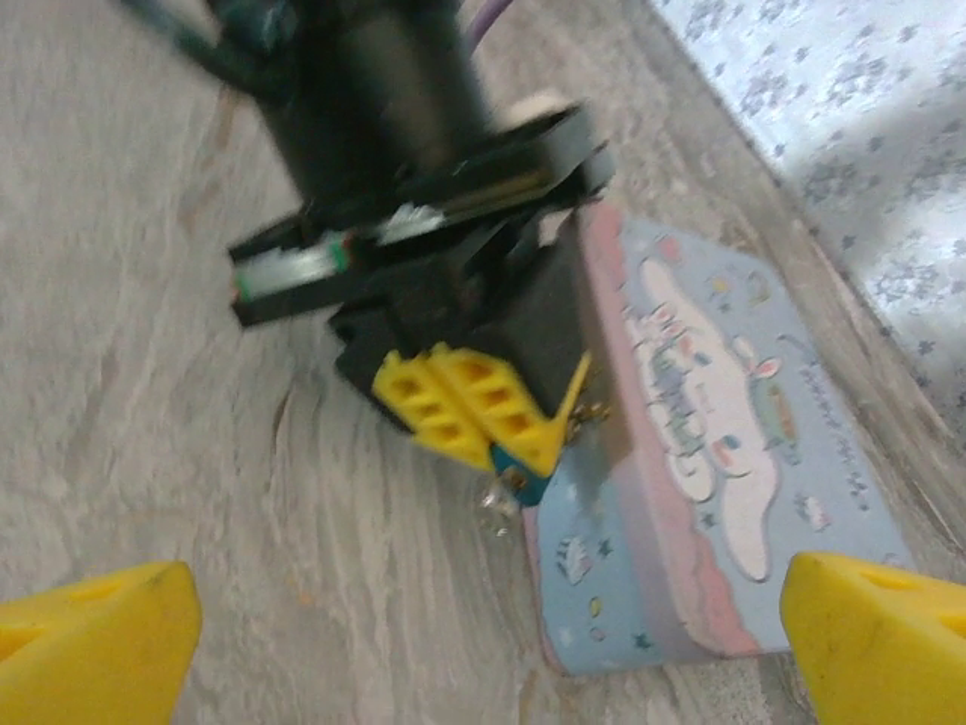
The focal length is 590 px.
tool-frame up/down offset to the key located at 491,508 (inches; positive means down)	3
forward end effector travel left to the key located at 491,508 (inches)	5
